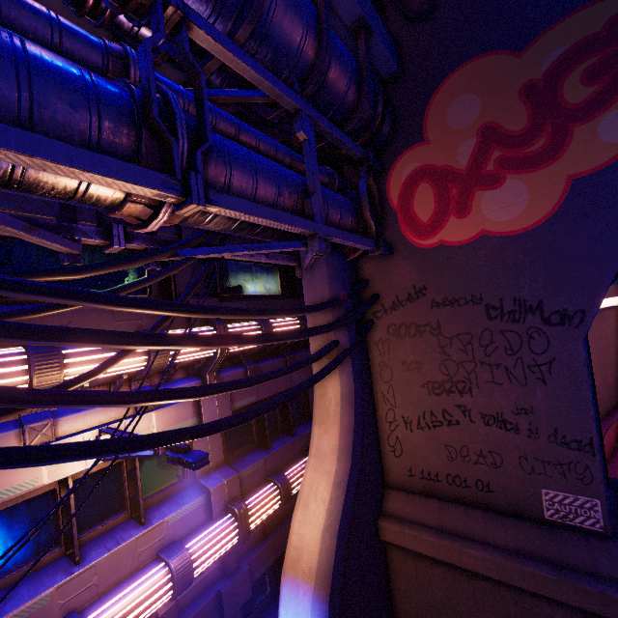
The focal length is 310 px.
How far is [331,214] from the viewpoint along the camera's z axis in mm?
6289

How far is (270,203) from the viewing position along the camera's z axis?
491cm

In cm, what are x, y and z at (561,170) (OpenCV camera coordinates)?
(493, -271, 604)

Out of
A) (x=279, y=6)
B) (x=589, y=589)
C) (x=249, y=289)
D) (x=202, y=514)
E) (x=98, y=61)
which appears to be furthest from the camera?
(x=249, y=289)

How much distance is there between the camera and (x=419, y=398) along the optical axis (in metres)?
7.87

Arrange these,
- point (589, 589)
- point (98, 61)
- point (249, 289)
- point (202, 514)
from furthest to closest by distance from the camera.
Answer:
point (249, 289), point (202, 514), point (589, 589), point (98, 61)

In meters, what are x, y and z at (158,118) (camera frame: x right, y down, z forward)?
(-1.52, -1.93, 3.13)

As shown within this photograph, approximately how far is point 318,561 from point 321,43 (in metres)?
9.24

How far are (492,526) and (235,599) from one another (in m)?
6.48

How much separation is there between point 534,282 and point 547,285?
0.76 ft

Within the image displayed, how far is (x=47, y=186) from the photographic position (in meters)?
2.98

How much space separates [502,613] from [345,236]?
28.4 ft

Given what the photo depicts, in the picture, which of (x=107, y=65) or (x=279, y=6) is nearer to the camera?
(x=107, y=65)

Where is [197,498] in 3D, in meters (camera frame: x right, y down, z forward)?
(-2.67, 4.55, 7.40)

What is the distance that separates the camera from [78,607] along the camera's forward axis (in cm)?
541

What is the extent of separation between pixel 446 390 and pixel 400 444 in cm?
201

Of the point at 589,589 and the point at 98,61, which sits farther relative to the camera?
the point at 589,589

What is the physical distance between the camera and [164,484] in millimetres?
7520

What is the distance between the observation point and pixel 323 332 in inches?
237

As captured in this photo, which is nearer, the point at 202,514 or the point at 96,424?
the point at 96,424

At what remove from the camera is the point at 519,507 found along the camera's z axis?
22.0 ft

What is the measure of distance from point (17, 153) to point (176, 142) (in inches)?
55.5

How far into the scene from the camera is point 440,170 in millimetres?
7320
